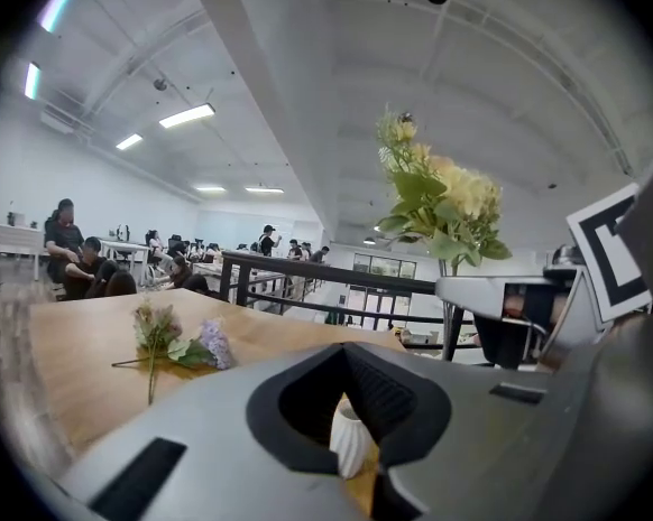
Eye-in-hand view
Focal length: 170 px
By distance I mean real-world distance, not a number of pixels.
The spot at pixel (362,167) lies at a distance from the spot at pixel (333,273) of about 3.74m.
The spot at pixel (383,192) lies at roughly 4.67m from the camera.
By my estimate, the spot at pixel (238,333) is 0.51m from the camera.
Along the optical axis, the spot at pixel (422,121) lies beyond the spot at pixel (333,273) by 1.14m.
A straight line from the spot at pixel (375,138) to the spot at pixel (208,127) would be 3.35m long.
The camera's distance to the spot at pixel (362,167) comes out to 3.74m.
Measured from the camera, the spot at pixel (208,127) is 2.52m away.
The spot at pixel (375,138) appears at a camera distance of 2.74m.
